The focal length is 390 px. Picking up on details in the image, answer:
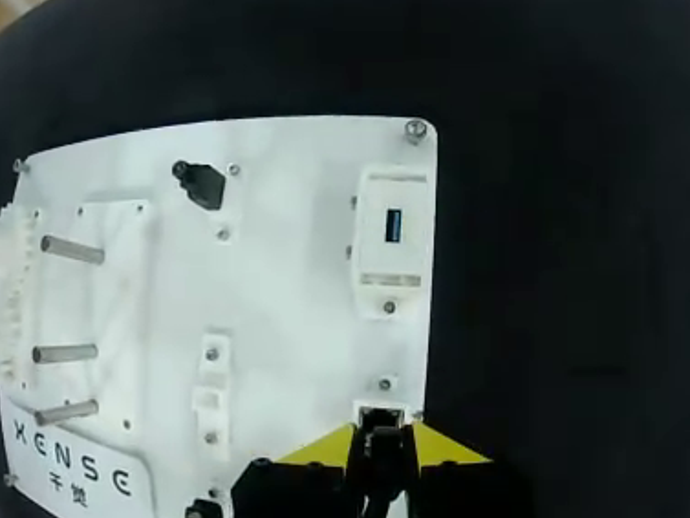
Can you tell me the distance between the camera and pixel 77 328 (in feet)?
0.576

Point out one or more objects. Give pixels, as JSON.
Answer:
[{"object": "small dark plug", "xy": [379, 454]}]

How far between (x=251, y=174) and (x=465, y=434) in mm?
150

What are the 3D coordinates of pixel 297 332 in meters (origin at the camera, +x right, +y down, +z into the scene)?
(-0.020, 0.030, 0.157)

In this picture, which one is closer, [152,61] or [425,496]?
[425,496]

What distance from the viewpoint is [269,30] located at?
0.197 meters

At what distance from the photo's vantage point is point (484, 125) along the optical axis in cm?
16.8

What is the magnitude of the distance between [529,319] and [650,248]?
7.6 centimetres

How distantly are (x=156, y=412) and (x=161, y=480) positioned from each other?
3.7cm

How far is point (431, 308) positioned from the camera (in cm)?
15.8

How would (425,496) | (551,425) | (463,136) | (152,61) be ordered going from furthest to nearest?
(152,61), (463,136), (551,425), (425,496)

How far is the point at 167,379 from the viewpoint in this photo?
0.537 ft

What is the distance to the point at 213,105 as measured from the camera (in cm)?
19.3

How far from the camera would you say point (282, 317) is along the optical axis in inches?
6.26

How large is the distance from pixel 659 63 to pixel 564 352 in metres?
0.194

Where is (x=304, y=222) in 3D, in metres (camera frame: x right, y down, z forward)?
(-0.017, -0.016, 0.165)

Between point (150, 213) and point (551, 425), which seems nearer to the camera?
point (551, 425)

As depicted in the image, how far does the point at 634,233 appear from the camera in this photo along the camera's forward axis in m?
0.148
